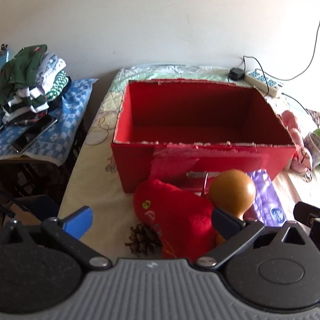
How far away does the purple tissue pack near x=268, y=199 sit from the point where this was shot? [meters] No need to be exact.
I'd say 0.21 meters.

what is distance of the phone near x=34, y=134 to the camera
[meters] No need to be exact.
It's roughly 0.44 meters from the lens.

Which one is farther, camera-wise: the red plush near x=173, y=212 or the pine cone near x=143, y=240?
My answer is the pine cone.

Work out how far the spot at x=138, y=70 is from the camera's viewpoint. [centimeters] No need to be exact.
Close to 64 centimeters.

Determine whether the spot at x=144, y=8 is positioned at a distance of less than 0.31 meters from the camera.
no

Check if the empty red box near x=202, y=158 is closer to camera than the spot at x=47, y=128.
yes

